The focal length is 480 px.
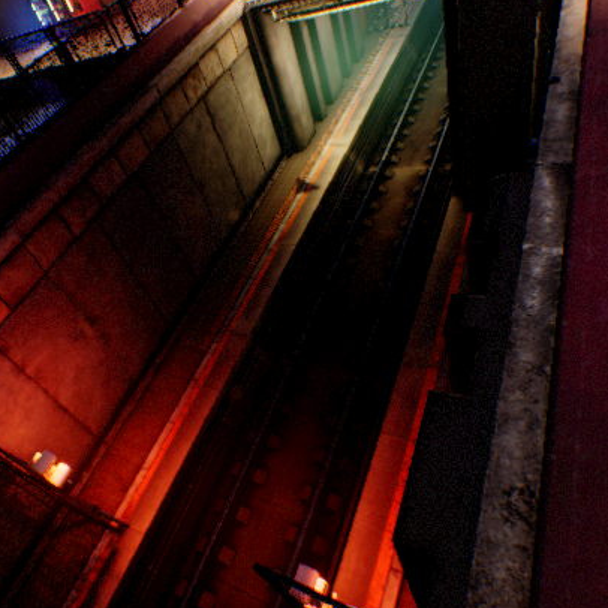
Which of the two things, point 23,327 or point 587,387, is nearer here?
point 587,387

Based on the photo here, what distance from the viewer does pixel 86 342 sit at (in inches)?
472

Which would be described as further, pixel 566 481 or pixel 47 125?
pixel 47 125

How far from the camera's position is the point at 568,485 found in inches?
130

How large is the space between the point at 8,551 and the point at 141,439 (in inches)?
156

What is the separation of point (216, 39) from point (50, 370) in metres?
11.6

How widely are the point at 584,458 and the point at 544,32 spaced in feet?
41.6

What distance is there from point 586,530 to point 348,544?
779 centimetres

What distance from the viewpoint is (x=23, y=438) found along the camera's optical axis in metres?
10.6

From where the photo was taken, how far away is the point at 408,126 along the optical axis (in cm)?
2215

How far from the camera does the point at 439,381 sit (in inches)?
473

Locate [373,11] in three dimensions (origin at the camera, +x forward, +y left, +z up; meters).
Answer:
(27.95, -3.82, 16.83)

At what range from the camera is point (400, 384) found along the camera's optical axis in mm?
12194

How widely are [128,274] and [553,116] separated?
10446 mm

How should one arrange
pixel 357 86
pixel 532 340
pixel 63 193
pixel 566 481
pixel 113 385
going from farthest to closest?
pixel 357 86 → pixel 113 385 → pixel 63 193 → pixel 532 340 → pixel 566 481

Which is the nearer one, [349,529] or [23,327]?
[23,327]

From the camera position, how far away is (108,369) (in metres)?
12.8

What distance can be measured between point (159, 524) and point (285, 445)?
12.4 ft

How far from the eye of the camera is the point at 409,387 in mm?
12089

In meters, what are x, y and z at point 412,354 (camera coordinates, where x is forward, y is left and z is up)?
(12.69, -2.64, -1.25)

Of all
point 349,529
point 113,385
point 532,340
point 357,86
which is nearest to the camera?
point 532,340

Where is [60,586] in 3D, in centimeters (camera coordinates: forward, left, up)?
(1063, 569, -658)

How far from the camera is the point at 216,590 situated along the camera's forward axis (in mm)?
11074
